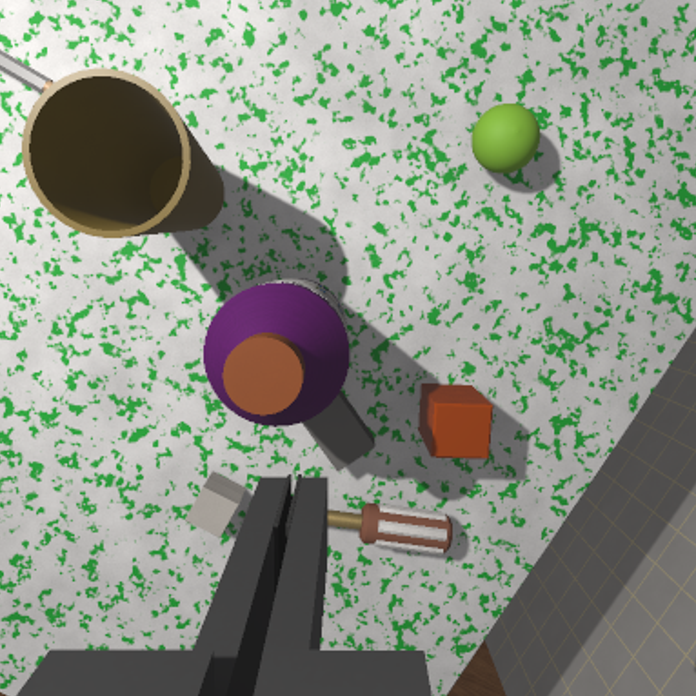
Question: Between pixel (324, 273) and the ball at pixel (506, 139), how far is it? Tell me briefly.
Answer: Approximately 5.3 inches.

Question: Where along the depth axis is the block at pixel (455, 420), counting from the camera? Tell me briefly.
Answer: Close to 11.5 inches.

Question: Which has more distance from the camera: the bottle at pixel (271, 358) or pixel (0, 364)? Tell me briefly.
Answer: It would be pixel (0, 364).

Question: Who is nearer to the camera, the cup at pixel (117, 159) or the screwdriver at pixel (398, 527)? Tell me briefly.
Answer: The cup, I think.

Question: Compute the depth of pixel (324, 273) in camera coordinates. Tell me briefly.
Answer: Pixel (324, 273) sits about 12.9 inches away.

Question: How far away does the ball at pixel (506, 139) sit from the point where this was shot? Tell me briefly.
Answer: Depth: 10.9 inches.

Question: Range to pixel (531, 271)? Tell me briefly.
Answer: Pixel (531, 271) sits about 12.9 inches away.

